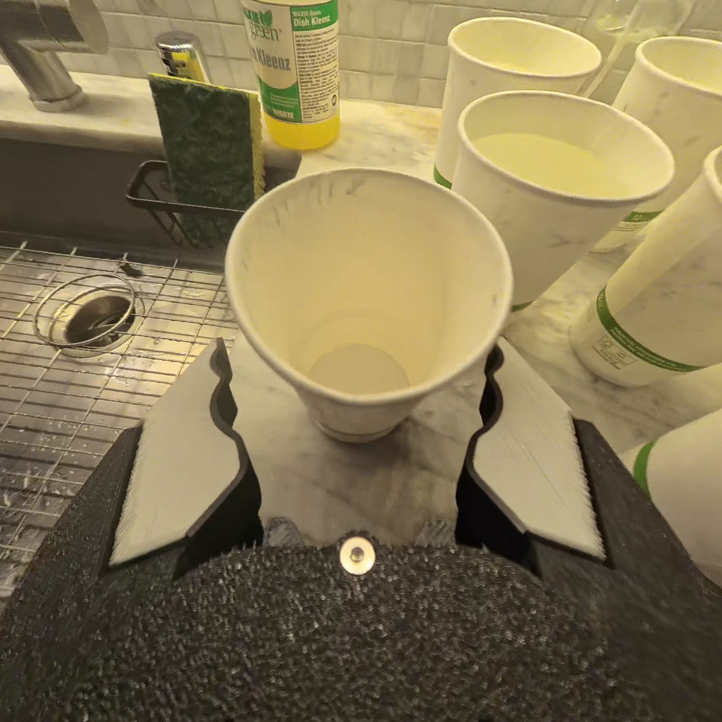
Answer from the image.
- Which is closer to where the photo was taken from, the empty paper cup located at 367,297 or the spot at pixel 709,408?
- Looks like the empty paper cup located at 367,297.
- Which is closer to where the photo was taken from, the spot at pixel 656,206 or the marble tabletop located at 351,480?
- Looks like the marble tabletop located at 351,480.
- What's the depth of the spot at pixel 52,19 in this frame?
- 27.1 cm, roughly.
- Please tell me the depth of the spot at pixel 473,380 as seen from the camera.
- The spot at pixel 473,380 sits about 19.6 cm away.
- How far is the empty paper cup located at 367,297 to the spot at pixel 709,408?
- About 23.1 cm.
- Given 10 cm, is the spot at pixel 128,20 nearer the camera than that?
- No
